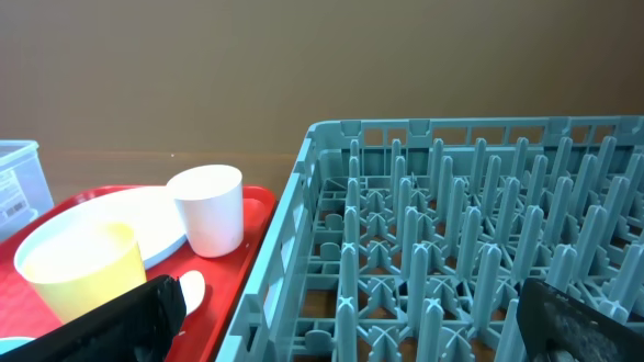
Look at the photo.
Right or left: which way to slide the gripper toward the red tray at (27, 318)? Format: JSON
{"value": "left"}
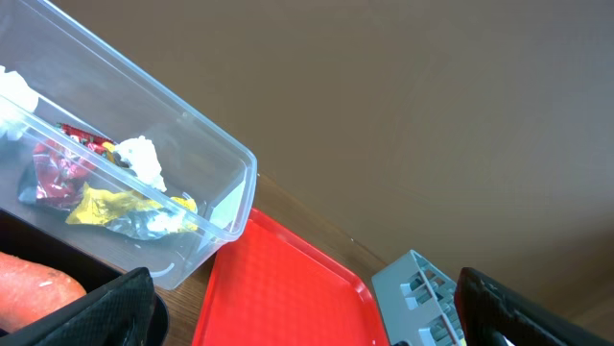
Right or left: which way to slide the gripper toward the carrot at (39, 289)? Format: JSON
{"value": "left"}
